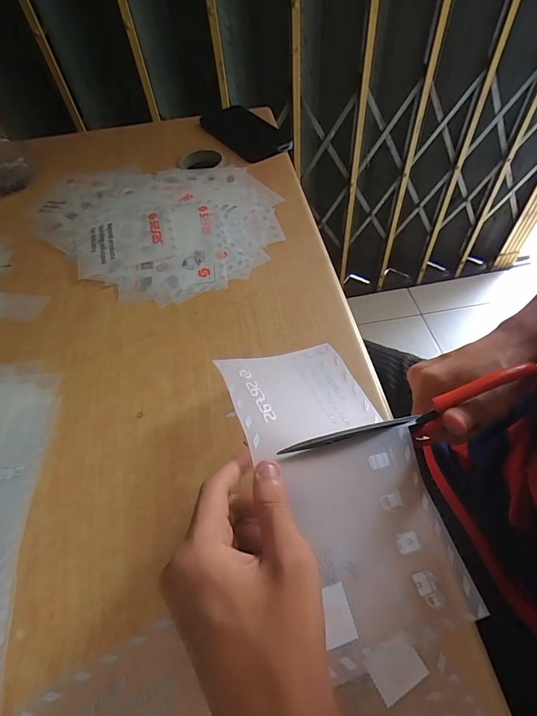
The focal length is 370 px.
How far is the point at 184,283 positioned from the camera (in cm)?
37.6

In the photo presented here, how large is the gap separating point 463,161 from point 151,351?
1.111 meters

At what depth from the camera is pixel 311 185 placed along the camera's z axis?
100.3 centimetres

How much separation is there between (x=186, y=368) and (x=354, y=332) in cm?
15.3

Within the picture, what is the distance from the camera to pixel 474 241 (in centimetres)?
130.2

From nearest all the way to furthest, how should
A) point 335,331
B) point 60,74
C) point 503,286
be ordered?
point 335,331 → point 60,74 → point 503,286

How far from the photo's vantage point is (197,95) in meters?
0.828

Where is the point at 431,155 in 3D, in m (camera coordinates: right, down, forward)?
(0.453, -0.562, 1.012)

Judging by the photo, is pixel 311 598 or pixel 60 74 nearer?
pixel 311 598

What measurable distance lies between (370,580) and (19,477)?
249mm

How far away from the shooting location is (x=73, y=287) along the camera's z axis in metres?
0.384

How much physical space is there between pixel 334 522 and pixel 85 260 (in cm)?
35.9

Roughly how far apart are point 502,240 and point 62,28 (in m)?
1.382

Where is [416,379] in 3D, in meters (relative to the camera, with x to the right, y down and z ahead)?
(0.120, 0.017, 0.296)

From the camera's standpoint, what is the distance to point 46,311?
0.369 meters

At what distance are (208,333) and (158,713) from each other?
0.834 feet

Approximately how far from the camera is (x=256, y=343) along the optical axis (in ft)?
1.088

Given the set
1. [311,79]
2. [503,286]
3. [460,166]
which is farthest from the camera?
[503,286]

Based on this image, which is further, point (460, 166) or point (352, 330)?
point (460, 166)

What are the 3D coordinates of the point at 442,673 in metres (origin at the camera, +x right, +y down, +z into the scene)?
(0.093, 0.168, 0.194)

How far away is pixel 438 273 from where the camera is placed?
143.8 cm

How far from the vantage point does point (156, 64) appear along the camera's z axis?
30.17 inches
